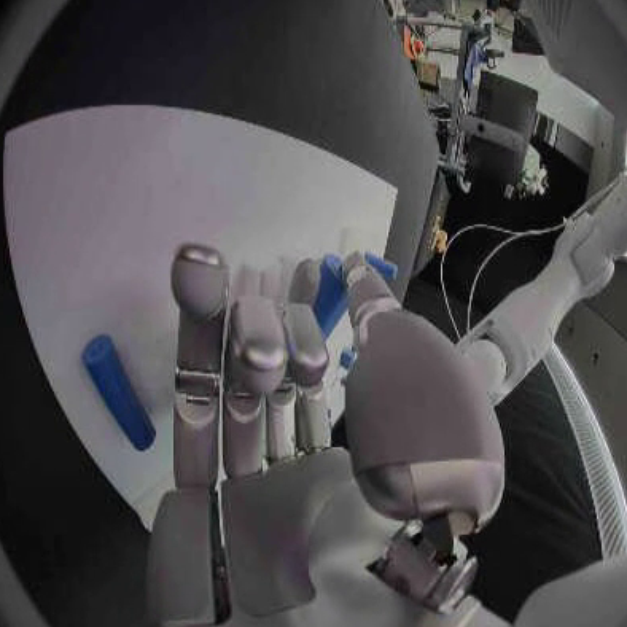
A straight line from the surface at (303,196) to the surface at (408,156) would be 261mm long.
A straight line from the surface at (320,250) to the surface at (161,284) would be 125mm long.
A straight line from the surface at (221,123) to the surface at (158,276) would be 64mm long.
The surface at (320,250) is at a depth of 179mm.
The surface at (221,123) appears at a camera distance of 83mm.
